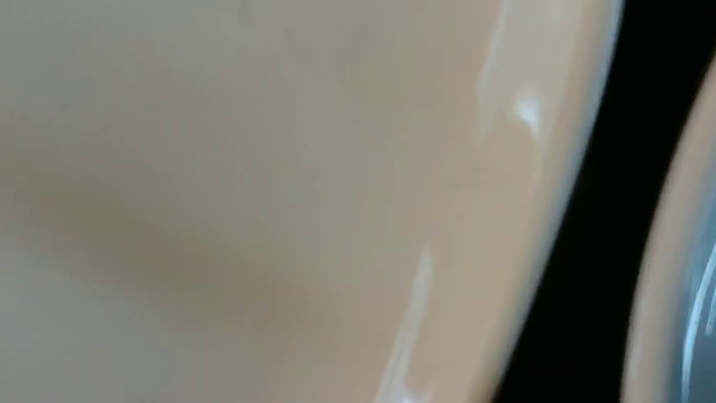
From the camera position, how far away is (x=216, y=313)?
0.110 m

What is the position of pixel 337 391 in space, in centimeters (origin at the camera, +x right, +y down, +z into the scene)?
(-0.3, 2.5, 11.7)

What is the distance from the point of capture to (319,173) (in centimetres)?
10.9

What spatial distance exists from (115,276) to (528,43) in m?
0.057

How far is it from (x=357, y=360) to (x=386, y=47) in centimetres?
4.0

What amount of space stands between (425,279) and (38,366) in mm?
48

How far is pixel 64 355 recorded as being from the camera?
0.109 m

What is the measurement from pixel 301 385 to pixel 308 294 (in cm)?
1.3

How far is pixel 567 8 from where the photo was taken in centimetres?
11.0

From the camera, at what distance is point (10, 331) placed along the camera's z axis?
0.108m

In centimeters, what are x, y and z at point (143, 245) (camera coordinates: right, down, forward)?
(-2.5, 0.5, 10.8)

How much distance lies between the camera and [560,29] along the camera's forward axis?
11.0 centimetres

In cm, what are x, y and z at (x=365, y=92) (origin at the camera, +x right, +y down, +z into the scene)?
(0.1, -1.3, 10.7)

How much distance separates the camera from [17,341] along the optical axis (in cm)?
10.9

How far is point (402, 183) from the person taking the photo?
4.34 inches

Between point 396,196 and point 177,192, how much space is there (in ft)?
0.085

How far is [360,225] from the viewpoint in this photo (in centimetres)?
11.1
